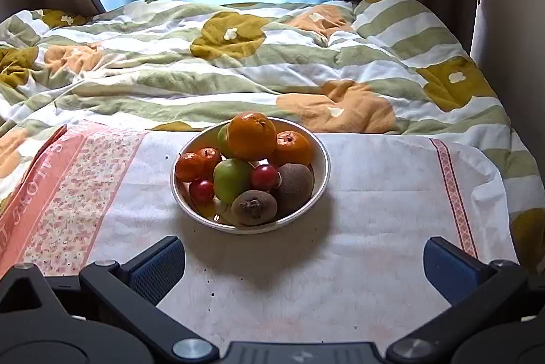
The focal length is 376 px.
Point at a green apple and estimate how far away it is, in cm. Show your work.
Position in the image: (231, 178)
Endpoints: (226, 204), (236, 159)
Size in pixels = sqrt((236 - 226)**2 + (204 - 159)**2) = 46 px
True size ~ 5.3 cm
Depth = focal length * true size / size in pixels = 376 * 5.3 / 46 = 43.3 cm
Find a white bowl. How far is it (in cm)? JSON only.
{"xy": [318, 188], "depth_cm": 44.5}
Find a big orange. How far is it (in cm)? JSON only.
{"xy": [252, 135], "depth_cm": 42.4}
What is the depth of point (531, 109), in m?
1.016
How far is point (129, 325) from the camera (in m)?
0.062
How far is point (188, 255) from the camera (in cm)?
39.9
